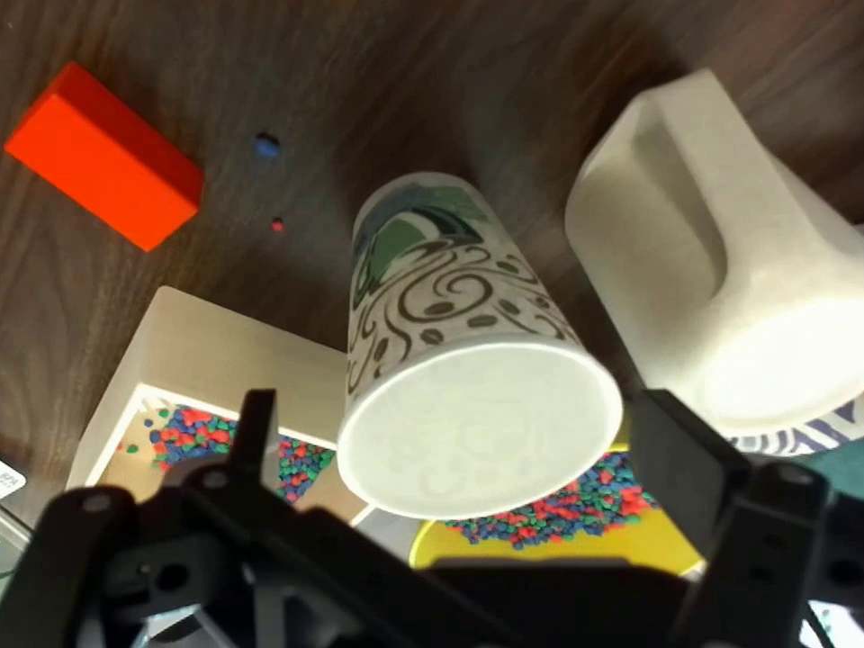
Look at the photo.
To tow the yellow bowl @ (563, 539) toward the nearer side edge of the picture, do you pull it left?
no
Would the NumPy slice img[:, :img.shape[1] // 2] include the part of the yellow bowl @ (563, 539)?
no
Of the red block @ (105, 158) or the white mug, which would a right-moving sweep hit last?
the white mug
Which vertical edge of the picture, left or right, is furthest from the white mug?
left
